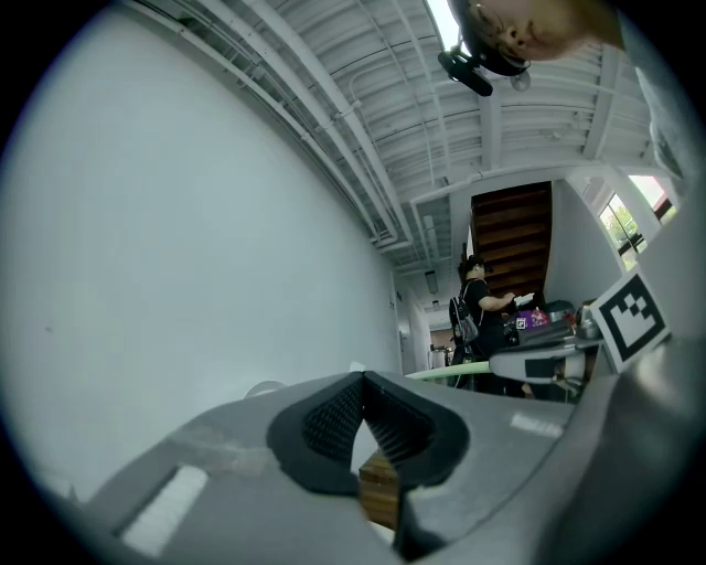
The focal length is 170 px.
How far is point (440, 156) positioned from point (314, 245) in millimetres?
1572

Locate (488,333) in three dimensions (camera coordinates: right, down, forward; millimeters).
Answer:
(1082, 398, 1126)

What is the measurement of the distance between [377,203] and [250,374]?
1.724m

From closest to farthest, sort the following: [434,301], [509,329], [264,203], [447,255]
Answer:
1. [264,203]
2. [509,329]
3. [447,255]
4. [434,301]

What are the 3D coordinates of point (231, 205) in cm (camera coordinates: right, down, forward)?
(-53.9, -34.4, 58.1)

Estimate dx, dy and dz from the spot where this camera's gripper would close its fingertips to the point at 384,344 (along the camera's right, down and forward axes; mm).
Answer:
(314, 619, 1690)

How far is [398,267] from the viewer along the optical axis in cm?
309.5

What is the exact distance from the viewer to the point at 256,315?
614 mm

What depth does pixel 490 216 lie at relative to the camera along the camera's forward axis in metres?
1.732

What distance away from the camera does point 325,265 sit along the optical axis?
3.761 ft

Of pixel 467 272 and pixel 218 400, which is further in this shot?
pixel 467 272

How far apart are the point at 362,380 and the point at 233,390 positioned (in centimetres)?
62.2

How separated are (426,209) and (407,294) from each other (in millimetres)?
2059

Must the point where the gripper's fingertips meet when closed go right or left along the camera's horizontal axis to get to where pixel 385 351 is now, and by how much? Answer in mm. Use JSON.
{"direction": "right", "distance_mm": 323}

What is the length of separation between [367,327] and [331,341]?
578 millimetres

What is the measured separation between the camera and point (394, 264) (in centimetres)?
306.3

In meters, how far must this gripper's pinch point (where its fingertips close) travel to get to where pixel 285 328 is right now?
0.717

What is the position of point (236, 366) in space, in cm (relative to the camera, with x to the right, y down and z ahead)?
(-42.2, 29.0, 48.2)

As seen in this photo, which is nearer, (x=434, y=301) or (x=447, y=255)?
(x=447, y=255)

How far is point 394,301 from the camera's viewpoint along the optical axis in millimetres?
2525

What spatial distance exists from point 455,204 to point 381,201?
93.7cm

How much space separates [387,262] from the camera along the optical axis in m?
2.704

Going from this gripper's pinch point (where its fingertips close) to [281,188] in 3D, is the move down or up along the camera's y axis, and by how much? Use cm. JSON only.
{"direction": "up", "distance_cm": 64.9}

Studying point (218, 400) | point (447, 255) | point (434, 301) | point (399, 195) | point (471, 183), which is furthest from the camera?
point (434, 301)

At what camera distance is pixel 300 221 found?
99.1 centimetres

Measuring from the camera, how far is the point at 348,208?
174.4 centimetres
